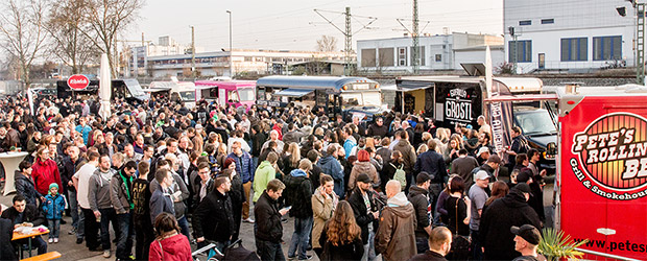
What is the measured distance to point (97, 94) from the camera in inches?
1650

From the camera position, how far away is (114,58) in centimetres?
4853

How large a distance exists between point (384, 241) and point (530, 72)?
49.1 m

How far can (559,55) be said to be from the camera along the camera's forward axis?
5578 centimetres

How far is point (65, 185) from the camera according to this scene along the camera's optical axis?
1088 centimetres

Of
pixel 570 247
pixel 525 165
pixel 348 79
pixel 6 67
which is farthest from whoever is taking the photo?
pixel 6 67

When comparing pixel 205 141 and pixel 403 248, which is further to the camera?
pixel 205 141

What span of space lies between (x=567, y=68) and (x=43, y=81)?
62377mm

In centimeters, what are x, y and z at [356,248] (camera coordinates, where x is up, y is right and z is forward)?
(-131, 36, 650)

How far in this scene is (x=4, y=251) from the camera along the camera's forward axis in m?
7.27

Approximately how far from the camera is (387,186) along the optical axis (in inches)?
266

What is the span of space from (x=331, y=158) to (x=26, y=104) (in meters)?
24.2

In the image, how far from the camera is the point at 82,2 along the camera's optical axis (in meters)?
38.5

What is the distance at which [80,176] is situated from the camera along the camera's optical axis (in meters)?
9.22

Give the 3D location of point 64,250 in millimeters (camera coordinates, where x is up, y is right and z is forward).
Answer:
(-1951, -4234, 9578)

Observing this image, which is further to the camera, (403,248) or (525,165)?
(525,165)

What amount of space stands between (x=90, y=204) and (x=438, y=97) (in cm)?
1252

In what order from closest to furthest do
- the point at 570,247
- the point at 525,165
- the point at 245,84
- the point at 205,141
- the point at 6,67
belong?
the point at 570,247
the point at 525,165
the point at 205,141
the point at 245,84
the point at 6,67

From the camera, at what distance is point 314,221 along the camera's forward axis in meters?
7.79

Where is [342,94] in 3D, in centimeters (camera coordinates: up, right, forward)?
(144, 77, 2339)

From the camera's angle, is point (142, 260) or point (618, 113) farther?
point (142, 260)

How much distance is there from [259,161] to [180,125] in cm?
600

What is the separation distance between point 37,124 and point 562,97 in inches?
733
